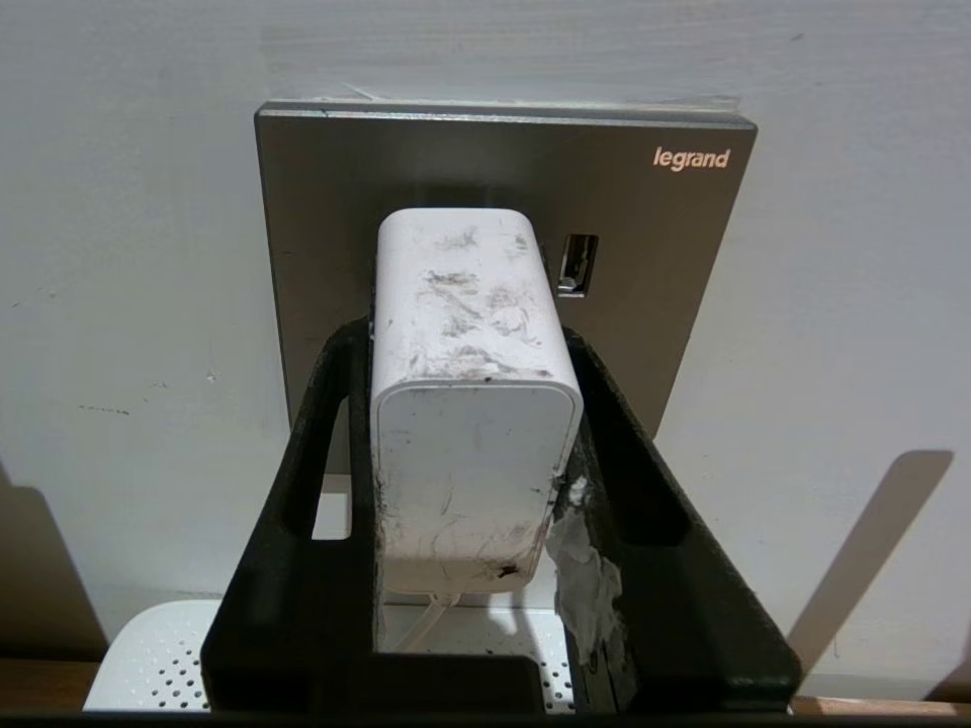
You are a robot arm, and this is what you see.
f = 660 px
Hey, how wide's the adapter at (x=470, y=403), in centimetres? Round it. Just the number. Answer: 3
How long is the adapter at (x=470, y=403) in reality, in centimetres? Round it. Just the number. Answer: 7
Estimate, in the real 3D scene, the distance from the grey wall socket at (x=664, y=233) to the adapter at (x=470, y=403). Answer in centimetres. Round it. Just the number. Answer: 6
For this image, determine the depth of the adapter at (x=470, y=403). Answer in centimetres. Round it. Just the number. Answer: 9
